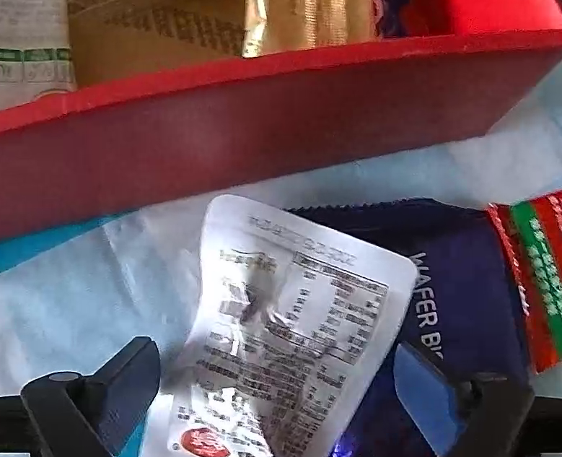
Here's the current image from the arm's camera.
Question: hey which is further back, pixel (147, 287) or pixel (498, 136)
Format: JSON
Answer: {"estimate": "pixel (498, 136)"}

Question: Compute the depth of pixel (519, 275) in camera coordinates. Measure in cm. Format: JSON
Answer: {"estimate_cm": 17.3}

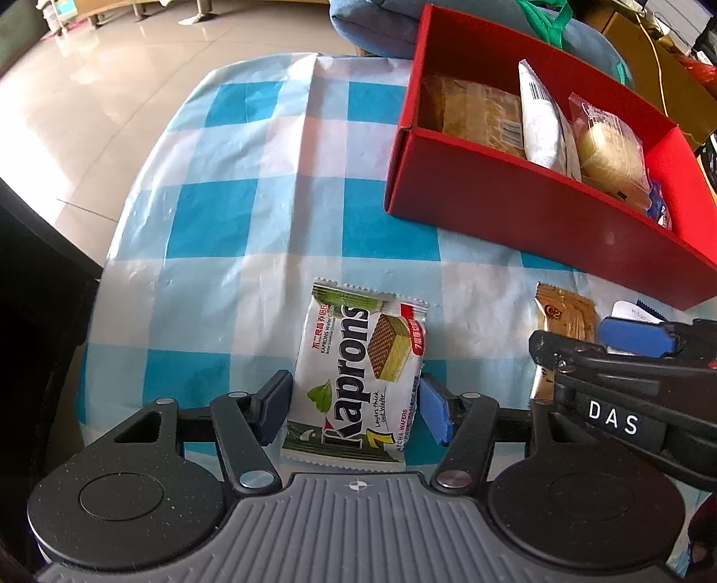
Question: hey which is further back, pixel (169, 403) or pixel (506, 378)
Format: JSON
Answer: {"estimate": "pixel (506, 378)"}

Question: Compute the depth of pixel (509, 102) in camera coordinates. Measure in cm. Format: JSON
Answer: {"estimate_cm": 19.4}

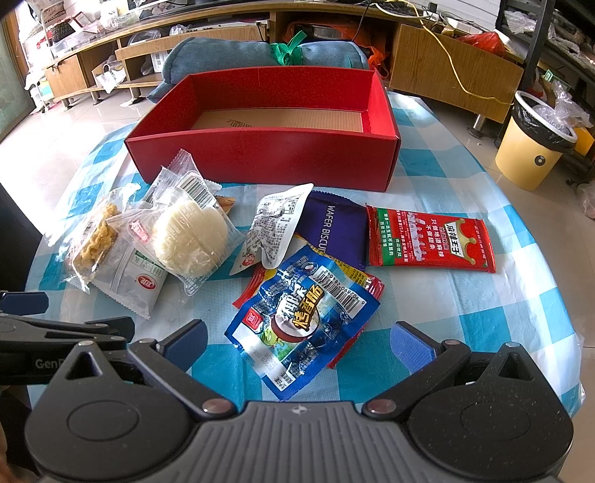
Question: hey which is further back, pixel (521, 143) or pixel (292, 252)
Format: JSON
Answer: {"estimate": "pixel (521, 143)"}

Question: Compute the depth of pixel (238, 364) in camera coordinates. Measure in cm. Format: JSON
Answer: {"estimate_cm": 19.3}

